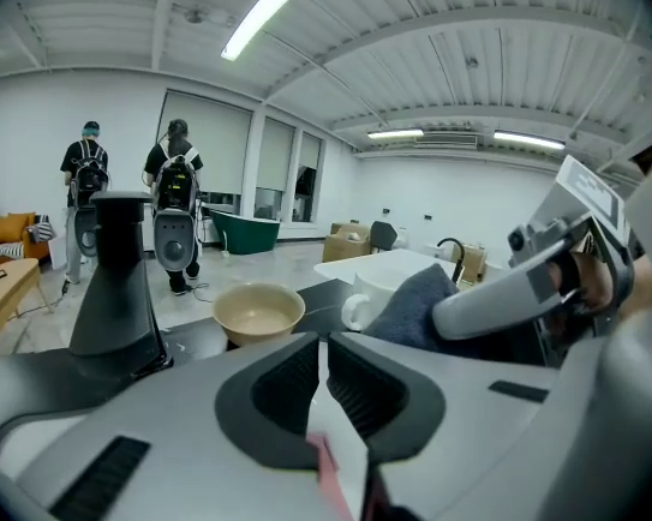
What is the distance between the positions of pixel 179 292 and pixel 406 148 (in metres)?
5.017

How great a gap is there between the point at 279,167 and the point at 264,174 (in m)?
0.381

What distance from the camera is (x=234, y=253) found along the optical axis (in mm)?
2726

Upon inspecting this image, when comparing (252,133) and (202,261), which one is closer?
(202,261)

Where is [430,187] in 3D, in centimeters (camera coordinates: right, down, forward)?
(252.7, -170.7, 382.9)

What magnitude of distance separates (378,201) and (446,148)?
85.12 inches

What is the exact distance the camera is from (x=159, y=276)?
1.597 m

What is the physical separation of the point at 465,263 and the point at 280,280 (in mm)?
3378

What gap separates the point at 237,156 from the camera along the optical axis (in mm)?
2827

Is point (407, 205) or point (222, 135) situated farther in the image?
point (407, 205)

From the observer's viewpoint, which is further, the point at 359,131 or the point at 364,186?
the point at 364,186

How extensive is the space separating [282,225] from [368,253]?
1.957 metres

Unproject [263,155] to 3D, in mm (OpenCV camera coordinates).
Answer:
(-1253, -2104, 3179)

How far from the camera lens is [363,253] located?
9.574 feet

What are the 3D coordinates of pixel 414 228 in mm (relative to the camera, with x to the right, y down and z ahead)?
(2248, -779, 4294)

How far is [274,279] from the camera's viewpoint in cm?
220.2

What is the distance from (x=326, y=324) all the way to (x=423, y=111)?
3.699 m

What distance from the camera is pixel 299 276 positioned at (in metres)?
2.424

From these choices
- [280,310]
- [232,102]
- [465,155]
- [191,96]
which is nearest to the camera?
[280,310]

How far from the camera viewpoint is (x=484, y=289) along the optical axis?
8.0 centimetres

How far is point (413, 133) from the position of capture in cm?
273.7

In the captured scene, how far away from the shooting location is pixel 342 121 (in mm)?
3340

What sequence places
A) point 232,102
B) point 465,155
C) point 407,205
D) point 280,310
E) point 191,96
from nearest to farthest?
point 280,310 < point 191,96 < point 232,102 < point 465,155 < point 407,205
